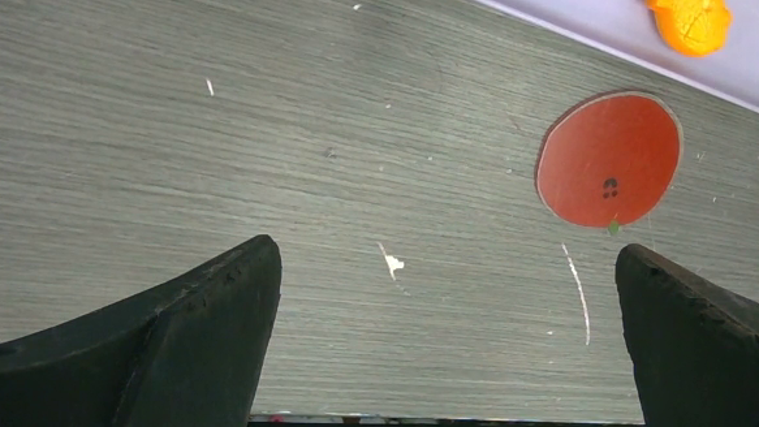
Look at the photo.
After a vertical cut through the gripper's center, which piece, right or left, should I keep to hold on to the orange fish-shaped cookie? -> right
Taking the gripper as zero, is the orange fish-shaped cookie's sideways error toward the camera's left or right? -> right
